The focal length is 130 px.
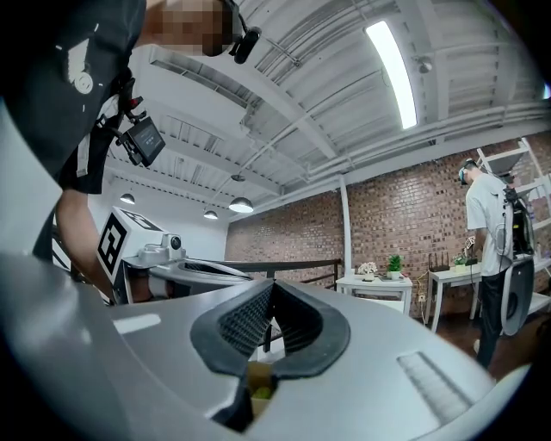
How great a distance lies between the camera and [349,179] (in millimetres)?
2051

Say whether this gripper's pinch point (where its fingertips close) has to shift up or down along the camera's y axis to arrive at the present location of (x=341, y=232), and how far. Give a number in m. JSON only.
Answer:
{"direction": "down", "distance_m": 0.169}

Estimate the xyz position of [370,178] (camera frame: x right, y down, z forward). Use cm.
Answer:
(154.5, -65.5, 180.5)

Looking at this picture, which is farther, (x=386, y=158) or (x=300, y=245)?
(x=300, y=245)

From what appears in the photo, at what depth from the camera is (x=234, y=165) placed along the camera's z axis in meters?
2.450

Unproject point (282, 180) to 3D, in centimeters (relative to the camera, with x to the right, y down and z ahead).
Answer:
(16.4, -91.4, 302.5)

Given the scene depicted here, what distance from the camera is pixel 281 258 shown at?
2.869 m

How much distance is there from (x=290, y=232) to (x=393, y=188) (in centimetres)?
209.9

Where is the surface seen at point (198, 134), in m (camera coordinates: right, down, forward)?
(-1.272, -1.381, 1.736)

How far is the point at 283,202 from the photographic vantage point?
10.497 ft

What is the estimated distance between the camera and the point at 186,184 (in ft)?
10.722

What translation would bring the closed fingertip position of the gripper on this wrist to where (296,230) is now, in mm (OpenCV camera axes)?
(449, 195, 2645)

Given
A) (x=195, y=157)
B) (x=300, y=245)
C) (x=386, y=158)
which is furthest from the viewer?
(x=300, y=245)

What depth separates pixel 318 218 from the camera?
2.414 m

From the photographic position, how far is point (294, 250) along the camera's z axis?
2671 millimetres

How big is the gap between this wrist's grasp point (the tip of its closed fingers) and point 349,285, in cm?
138.7

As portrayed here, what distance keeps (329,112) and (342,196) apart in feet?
4.207

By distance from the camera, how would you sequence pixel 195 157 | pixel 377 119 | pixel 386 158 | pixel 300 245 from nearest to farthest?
1. pixel 377 119
2. pixel 386 158
3. pixel 195 157
4. pixel 300 245

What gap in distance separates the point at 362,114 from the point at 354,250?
76.83 inches

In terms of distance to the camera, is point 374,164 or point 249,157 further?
point 249,157

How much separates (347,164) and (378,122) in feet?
2.584

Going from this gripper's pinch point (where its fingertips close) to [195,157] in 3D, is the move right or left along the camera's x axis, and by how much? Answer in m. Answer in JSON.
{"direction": "left", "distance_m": 1.409}

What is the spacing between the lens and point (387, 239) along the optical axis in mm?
1473

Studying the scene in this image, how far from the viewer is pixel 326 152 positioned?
5.996 feet

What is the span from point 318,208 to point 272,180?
131.3 centimetres

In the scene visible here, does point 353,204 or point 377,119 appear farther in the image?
point 353,204

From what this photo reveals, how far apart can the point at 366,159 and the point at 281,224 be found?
219.7cm
